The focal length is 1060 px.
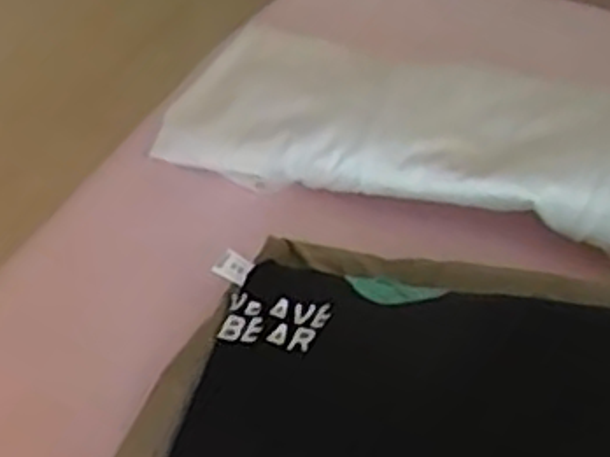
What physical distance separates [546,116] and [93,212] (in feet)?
0.872

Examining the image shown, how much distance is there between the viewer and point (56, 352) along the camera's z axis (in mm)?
645

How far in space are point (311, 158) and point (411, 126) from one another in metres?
0.059

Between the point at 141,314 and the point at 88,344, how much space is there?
0.127 feet

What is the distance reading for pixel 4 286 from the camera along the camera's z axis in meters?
0.639

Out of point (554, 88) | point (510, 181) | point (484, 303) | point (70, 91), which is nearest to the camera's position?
point (484, 303)

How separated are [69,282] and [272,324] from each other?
195 millimetres

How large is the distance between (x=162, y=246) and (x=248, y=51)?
164 millimetres

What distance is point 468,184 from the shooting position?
563mm

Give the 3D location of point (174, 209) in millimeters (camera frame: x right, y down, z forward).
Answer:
(-75, -11, 615)

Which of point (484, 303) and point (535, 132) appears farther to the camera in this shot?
point (535, 132)

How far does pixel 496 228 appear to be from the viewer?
1.891 ft

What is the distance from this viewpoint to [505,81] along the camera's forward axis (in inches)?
24.70

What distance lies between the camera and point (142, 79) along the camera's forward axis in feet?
6.003

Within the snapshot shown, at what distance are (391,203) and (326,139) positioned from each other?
0.171ft

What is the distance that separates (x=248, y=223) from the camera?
1.998 feet

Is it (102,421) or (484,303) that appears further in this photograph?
(102,421)

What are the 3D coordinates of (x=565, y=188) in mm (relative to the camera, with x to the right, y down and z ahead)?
(137, -21, 551)

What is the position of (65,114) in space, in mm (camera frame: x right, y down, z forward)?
(-410, -195, 1833)

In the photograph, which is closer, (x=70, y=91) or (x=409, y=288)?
(x=409, y=288)

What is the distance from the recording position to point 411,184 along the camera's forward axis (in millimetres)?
575

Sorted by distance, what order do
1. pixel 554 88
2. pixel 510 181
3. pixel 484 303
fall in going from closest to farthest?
pixel 484 303 → pixel 510 181 → pixel 554 88

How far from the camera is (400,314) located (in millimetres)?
503
